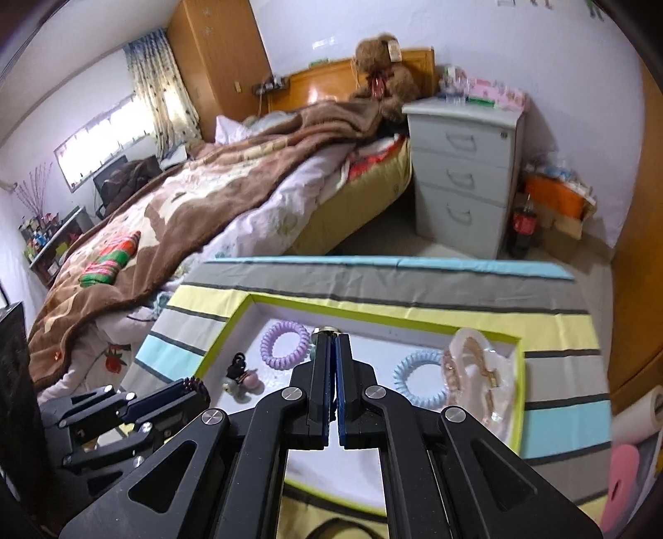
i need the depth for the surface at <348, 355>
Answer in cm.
10.1 cm
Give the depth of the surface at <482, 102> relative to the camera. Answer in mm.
664 mm
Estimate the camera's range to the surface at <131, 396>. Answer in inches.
4.6 in
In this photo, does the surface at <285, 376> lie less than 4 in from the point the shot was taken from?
no
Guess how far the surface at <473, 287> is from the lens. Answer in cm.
24.7 cm
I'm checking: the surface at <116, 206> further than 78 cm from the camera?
yes
